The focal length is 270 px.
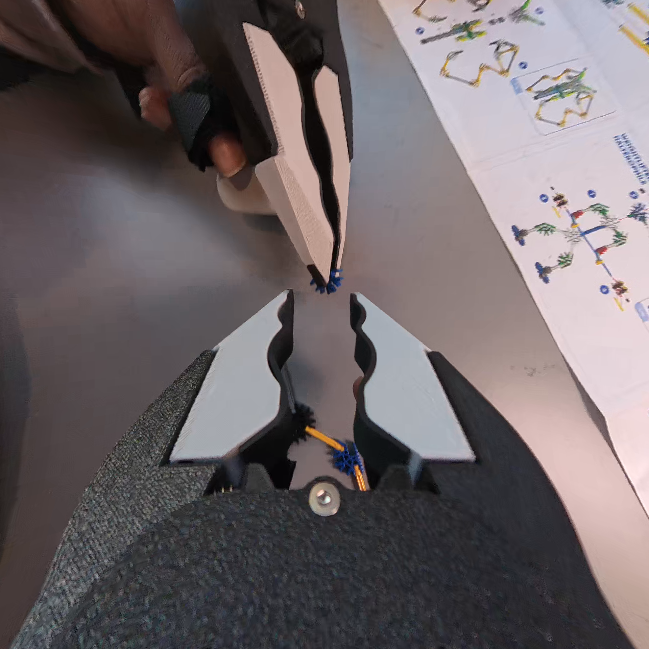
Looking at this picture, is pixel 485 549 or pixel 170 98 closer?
pixel 485 549

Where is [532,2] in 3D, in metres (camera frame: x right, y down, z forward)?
(0.178, -0.275, 0.232)

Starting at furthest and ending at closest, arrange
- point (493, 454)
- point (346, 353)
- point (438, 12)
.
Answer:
point (438, 12) > point (346, 353) > point (493, 454)

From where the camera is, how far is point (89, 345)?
0.548ft

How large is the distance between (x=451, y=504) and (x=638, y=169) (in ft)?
1.014

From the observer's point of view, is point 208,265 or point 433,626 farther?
point 208,265

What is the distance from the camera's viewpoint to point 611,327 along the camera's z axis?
187 millimetres

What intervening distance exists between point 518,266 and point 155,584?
0.235 metres

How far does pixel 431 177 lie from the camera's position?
0.657 feet

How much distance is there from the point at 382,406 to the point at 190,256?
0.163m

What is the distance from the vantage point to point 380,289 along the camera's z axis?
0.184 meters

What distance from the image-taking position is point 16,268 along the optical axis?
17.3 cm

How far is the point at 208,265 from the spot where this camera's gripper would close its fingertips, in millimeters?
85

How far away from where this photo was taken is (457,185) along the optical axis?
0.200 metres

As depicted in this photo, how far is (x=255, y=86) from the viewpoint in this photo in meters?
0.098

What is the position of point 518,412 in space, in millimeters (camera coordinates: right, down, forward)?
(123, 56, 174)

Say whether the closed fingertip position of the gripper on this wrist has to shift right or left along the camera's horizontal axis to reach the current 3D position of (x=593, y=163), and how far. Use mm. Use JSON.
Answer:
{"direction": "right", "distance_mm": 206}

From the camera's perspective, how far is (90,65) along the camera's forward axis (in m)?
0.154

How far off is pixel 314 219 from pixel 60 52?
0.649 feet

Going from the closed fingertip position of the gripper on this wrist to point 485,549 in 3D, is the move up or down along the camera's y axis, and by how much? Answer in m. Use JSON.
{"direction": "down", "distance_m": 0.052}

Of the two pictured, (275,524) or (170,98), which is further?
(170,98)

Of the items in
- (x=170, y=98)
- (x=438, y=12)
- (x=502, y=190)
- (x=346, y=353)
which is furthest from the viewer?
(x=438, y=12)

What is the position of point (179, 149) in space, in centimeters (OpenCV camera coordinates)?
(-10.4, -12.5, 19.5)

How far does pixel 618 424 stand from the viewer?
0.571ft

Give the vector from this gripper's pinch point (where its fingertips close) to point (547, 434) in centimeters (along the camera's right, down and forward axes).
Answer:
(14.1, 8.4, 1.9)

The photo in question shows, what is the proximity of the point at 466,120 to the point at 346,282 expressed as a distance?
16.3 centimetres

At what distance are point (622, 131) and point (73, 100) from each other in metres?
0.416
